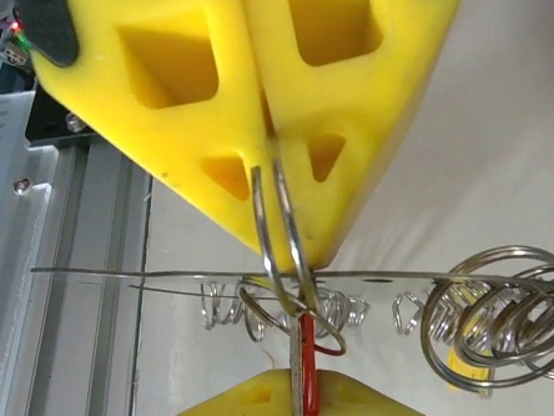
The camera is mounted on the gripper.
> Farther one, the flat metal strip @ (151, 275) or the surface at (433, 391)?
The flat metal strip @ (151, 275).
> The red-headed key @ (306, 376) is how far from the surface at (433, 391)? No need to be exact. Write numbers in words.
Sixteen centimetres.
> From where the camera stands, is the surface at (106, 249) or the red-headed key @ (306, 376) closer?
The red-headed key @ (306, 376).
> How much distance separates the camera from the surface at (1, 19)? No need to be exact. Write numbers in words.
Thirty-nine centimetres.
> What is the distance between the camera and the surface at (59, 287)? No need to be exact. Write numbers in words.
Twenty-six centimetres.
